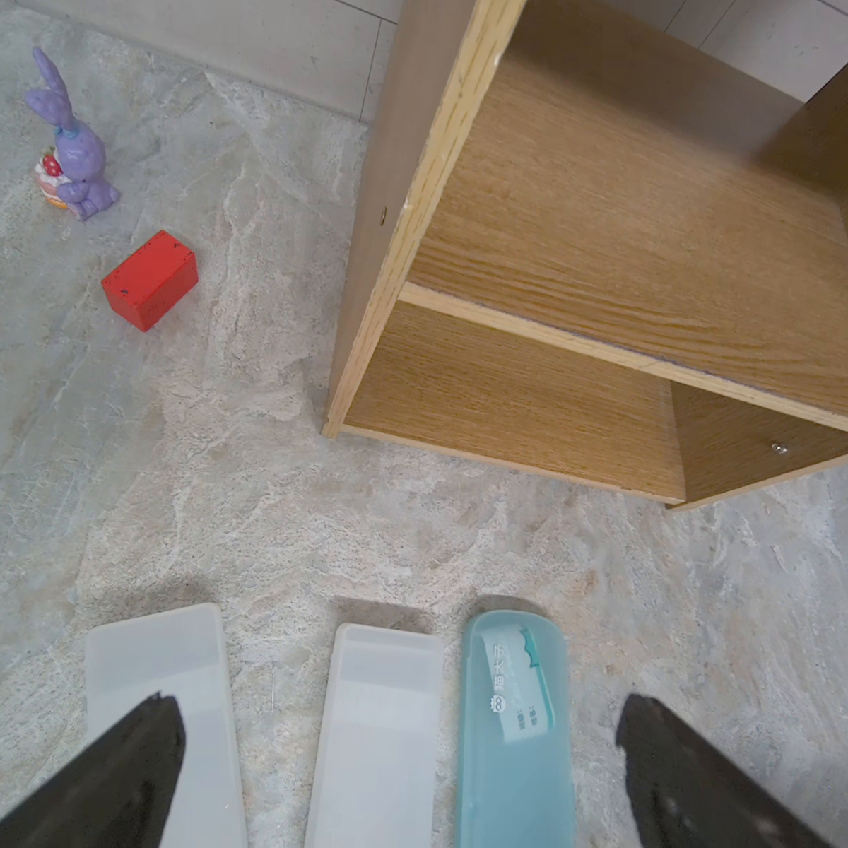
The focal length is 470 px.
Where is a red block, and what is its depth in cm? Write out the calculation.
Pixel: (150, 280)
Endpoints: (117, 313), (186, 246)
Apparent size = √((186 − 117)² + (313 − 246)²) = 96 px
True size ≈ 6.3 cm
Distance = focal length × true size / apparent size = 470 × 6.3 / 96 = 30.8 cm
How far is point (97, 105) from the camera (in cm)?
37.7
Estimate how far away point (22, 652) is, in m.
0.256
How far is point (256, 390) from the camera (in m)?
0.340
